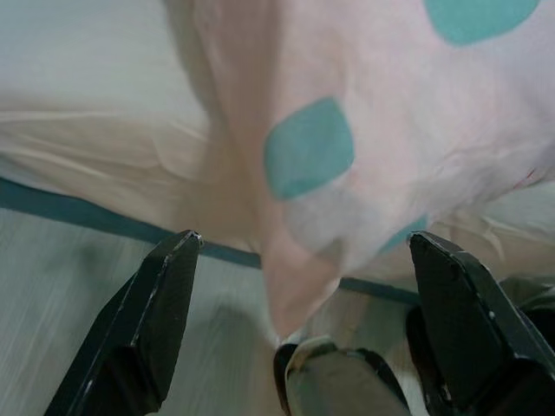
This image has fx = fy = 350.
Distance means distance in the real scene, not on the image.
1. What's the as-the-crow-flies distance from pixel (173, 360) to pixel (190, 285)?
About 23 millimetres, straight-line.
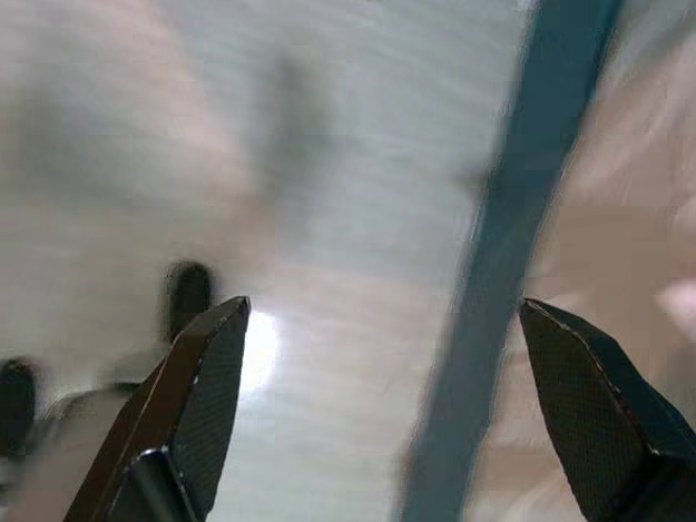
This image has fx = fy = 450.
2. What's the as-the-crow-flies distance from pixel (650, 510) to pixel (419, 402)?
About 729 millimetres, straight-line.
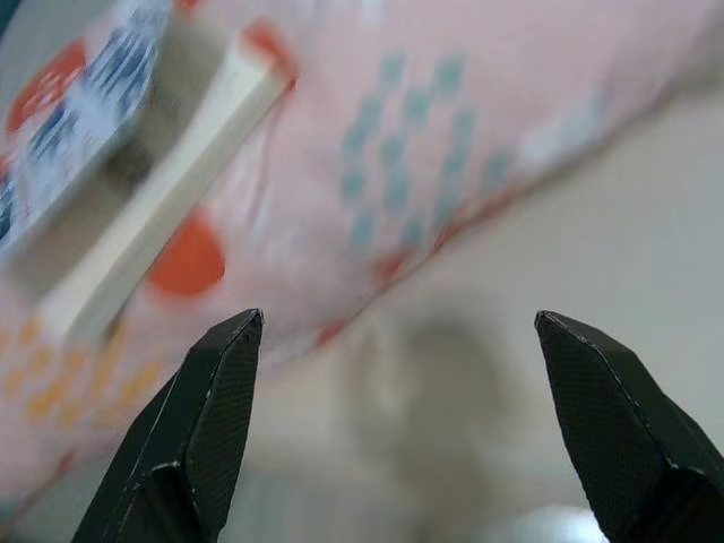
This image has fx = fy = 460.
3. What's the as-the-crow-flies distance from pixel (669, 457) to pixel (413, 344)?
About 249 millimetres, straight-line.
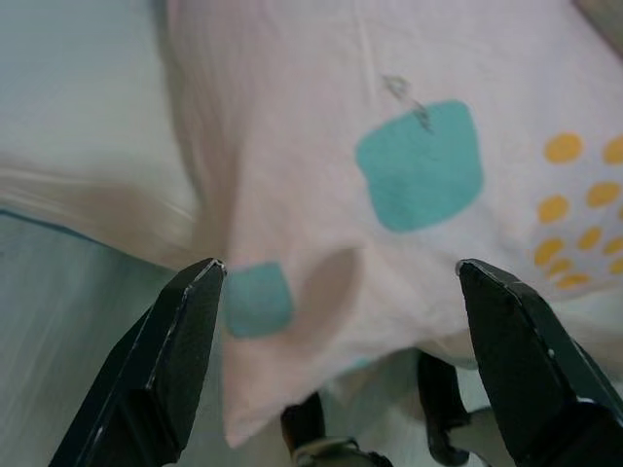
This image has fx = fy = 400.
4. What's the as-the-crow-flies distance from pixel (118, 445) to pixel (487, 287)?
About 85 millimetres, straight-line.
